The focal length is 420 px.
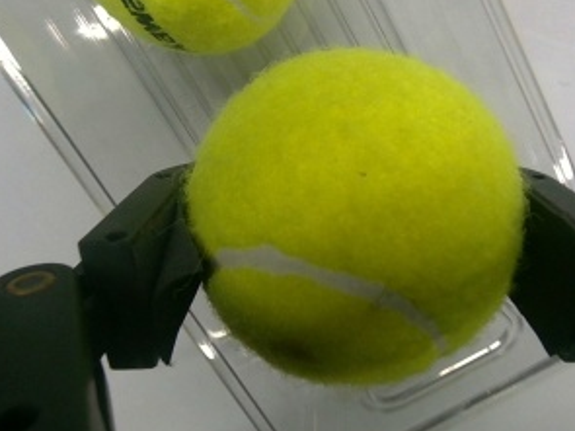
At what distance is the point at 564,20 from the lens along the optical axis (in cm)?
15.1

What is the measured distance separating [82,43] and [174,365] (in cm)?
13.6

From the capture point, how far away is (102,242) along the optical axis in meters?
0.074

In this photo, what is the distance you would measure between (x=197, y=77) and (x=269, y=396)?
14.0cm

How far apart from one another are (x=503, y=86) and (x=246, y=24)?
4.08 inches

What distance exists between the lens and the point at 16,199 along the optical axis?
7.03 inches

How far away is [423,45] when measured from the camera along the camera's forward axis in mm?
156

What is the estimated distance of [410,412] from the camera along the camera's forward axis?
0.625 ft

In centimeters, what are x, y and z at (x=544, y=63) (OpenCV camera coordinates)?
(9.9, -5.9, 15.4)

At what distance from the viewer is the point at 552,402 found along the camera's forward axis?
185 millimetres

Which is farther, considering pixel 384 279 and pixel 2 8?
pixel 2 8

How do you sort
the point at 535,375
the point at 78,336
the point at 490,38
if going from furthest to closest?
the point at 535,375 → the point at 490,38 → the point at 78,336

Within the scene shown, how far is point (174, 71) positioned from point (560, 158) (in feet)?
0.512

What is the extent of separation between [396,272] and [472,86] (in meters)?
0.114

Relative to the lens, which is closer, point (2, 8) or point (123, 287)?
point (123, 287)

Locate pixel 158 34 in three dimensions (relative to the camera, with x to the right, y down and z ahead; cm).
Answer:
(-3.4, -4.8, 11.5)

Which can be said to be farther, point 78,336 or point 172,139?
point 172,139

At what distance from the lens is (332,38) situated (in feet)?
0.516

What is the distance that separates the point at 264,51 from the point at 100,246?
0.363 ft

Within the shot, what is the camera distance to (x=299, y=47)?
0.159m

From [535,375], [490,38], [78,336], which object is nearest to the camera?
[78,336]

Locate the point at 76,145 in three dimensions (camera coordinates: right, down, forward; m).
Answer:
(-0.081, -0.027, 0.172)

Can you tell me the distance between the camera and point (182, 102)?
166 mm
